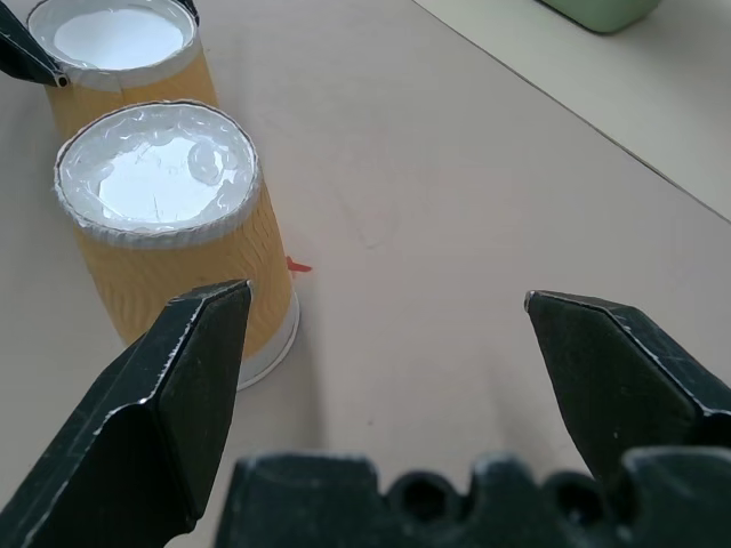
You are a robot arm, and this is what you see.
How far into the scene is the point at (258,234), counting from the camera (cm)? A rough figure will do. About 14 centimeters.
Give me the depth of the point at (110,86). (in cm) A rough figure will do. About 16 centimeters.
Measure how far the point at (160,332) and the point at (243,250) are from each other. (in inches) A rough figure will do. About 3 inches.
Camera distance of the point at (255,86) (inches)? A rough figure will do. About 11 inches.
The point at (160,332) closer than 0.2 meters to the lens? Yes.
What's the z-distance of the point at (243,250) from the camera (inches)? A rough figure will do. About 5 inches.
